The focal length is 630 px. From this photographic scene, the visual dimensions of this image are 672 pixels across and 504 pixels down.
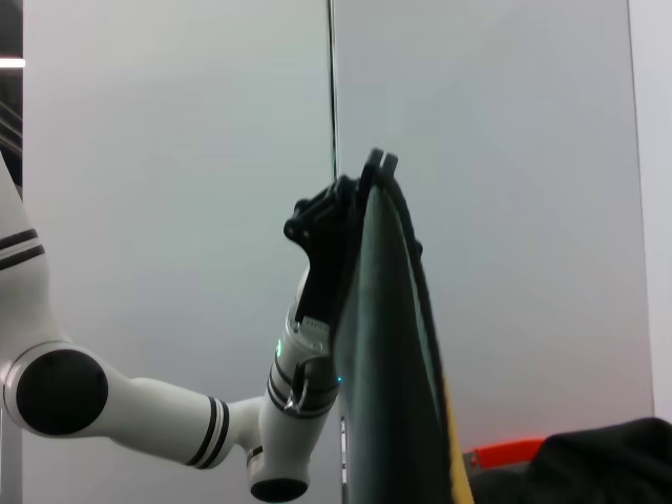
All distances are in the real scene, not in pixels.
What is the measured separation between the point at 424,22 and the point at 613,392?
510 mm

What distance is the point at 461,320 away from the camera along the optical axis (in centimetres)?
77.4

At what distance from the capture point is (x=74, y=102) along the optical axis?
0.781 meters

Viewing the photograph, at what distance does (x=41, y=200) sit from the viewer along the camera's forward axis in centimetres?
76.6

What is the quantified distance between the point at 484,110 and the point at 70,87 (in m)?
0.510

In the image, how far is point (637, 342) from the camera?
778 millimetres

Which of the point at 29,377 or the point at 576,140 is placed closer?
the point at 29,377

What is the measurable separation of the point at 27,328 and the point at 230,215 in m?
0.357

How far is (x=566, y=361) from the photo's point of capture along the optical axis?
77.3 centimetres

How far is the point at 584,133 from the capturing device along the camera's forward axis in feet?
2.630

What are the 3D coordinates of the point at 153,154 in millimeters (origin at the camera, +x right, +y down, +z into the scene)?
(-230, -120, 778)

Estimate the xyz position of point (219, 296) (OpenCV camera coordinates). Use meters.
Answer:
(-0.148, 0.052, 0.763)

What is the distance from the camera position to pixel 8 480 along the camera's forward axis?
75.9 cm

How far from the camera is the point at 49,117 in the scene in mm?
779

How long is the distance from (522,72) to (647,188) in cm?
21.0

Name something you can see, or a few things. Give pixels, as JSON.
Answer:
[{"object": "thin yellow strip", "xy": [459, 468]}, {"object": "towel", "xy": [390, 347]}]

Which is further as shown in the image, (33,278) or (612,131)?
(612,131)
